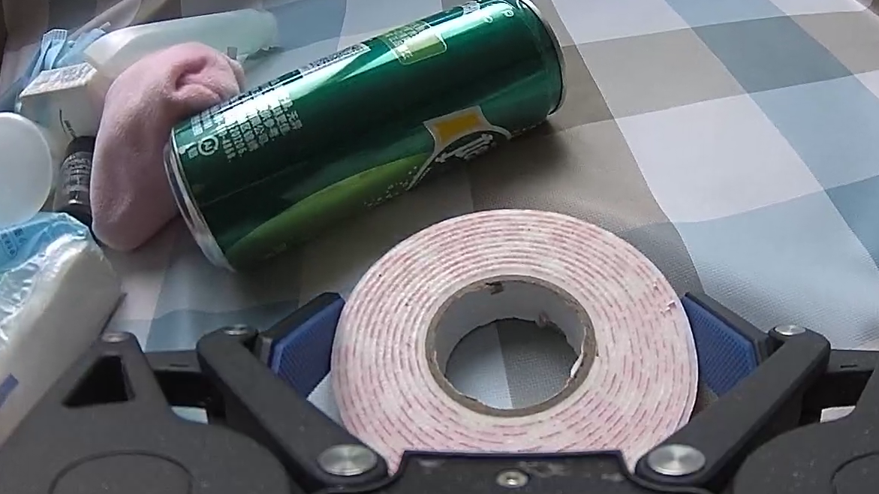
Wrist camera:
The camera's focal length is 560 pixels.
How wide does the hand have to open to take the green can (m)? Around 0.052 m.
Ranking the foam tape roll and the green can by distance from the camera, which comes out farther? The green can.
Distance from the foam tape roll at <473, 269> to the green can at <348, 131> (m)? Around 0.062 m.
